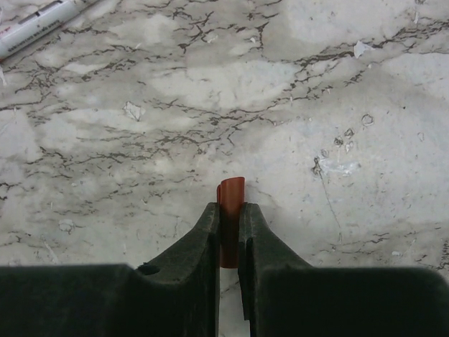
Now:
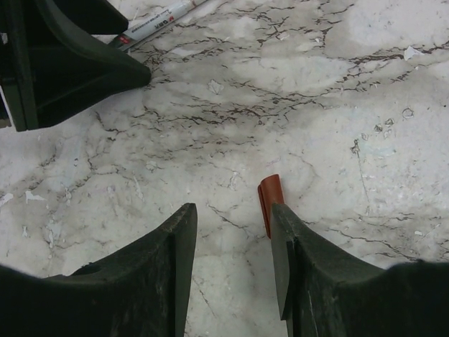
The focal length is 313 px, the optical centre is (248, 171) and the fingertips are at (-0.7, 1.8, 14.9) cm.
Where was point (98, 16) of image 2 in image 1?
out of view
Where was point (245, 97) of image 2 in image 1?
[175, 121]
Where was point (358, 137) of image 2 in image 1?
[318, 155]
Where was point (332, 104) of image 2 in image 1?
[282, 118]
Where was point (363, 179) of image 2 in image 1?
[330, 204]
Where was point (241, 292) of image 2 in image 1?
out of view
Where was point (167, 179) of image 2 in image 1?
[92, 239]
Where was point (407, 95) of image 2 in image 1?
[364, 99]
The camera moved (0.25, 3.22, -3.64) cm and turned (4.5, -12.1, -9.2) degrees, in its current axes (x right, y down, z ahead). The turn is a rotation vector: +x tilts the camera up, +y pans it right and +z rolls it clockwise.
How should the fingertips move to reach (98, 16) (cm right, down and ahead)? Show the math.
Match in image 1: out of view, so can't triangulate
Depth by eye: about 20.1 cm
Right of the camera: about -9.8 cm
Down from the camera: about -10.1 cm
From the fingertips = (right, down, depth) - fingertips = (-9.8, -10.1, 20.1) - (-0.7, 1.8, 14.9) = (-9.1, -11.9, 5.2) cm
Would the fingertips close on that exact spot? no
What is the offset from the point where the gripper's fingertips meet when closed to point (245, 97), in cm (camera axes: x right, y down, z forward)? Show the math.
Match in image 1: (175, 121)
Lens distortion: small
Without the rotation = (175, 121) rotated by (-4.5, 12.1, 9.2) degrees = (249, 141)
Shift in y = 141 - 97 = 44 px
Pixels from centre = 141 - 171 = -30 px
Depth = (focal length * move down - pixels from centre * move ahead) / shift = (313 * 3.22 - (-30) * (-3.64)) / 44 = (1007.86 - 109.2) / 44 = 898.66 / 44 = 20.4 cm
Right of the camera = (x - centre x) * depth / focal length = (245 - 248) * 20.4 / 313 = -0.2 cm
Down from the camera = (y - centre y) * depth / focal length = (97 - 171) * 20.4 / 313 = -4.8 cm
From the fingertips = (right, down, depth) - fingertips = (-0.2, -4.8, 20.4) - (-0.7, 1.8, 14.9) = (0.5, -6.6, 5.5) cm
Would the fingertips close on that exact spot? no
